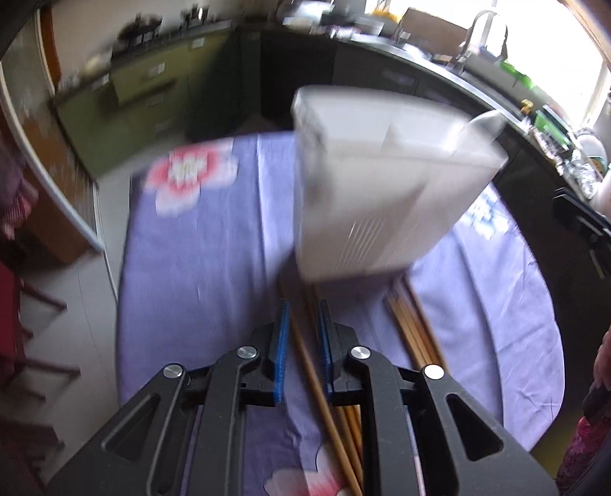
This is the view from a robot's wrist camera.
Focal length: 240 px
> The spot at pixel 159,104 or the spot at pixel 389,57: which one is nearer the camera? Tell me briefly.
The spot at pixel 389,57 is nearer.
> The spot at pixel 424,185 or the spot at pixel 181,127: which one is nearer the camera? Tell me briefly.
The spot at pixel 424,185 is nearer.
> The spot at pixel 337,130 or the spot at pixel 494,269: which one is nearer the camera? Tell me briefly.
The spot at pixel 337,130 is nearer.
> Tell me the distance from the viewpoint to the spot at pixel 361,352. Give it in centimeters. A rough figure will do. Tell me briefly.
8 centimetres.
